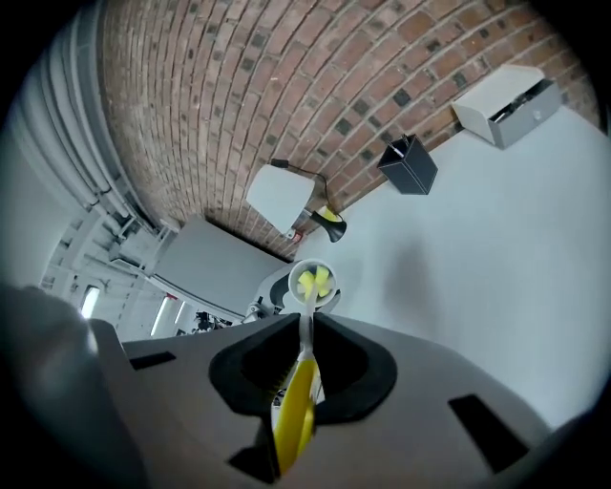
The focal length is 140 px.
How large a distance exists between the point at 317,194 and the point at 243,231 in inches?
27.48

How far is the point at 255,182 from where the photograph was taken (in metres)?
0.394

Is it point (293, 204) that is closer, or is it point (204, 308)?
point (293, 204)

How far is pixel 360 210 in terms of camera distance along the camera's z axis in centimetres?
51.6

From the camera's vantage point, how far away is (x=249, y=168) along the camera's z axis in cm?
56.6

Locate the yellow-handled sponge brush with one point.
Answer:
[296,406]

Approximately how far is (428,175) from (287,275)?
1.262 ft

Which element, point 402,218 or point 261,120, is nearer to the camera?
point 402,218

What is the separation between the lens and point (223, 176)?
2.062 ft

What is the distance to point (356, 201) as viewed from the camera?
22.71 inches

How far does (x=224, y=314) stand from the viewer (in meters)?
0.786

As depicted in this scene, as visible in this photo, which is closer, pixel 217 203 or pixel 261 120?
pixel 261 120

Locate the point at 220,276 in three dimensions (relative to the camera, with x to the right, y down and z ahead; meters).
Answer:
(-0.577, 0.226, 0.855)

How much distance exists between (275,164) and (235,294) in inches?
32.54

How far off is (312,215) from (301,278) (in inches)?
13.78

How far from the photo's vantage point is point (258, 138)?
44.8 cm

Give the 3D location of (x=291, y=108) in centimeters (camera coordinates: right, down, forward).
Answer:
(-4.9, -40.5, 34.4)

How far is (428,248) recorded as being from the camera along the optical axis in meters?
0.238
